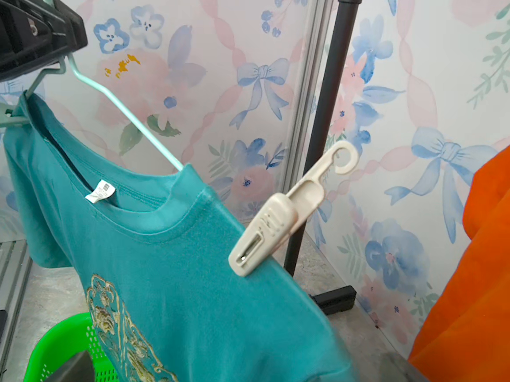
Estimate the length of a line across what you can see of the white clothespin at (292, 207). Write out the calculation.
Physical span ~ 1.9 cm
Edge pixels: (279, 192), (305, 221)
Apparent span = sqrt((305 - 279)**2 + (221 - 192)**2) = 39 px
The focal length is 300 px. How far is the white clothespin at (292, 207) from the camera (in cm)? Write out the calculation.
Depth = focal length * physical span / apparent span = 300 * 1.9 / 39 = 14.6 cm
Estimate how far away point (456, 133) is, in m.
0.472
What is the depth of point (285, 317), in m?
0.155
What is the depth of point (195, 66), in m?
0.676
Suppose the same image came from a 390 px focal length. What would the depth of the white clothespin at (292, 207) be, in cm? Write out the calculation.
Depth = focal length * physical span / apparent span = 390 * 1.9 / 39 = 19.0 cm
